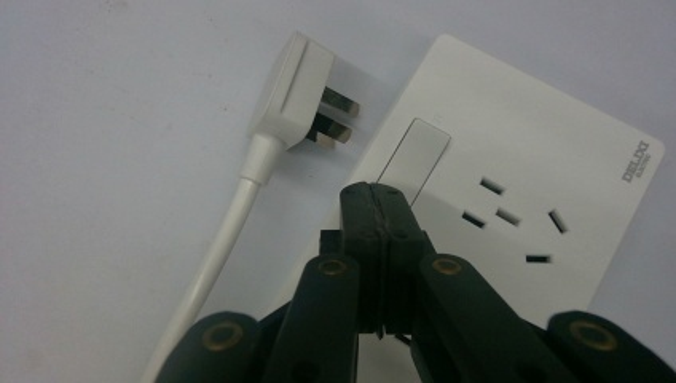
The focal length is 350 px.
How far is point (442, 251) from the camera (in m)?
0.11
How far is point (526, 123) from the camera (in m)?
0.12
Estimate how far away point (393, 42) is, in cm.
15.0
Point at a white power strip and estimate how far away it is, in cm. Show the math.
Position in the image: (520, 169)
Edges: (384, 122), (618, 243)
Apparent size = sqrt((618 - 384)**2 + (243 - 122)**2) = 263 px
Physical size ~ 8.3 cm
Depth = focal length * physical size / apparent size = 350 * 8.3 / 263 = 11.0 cm
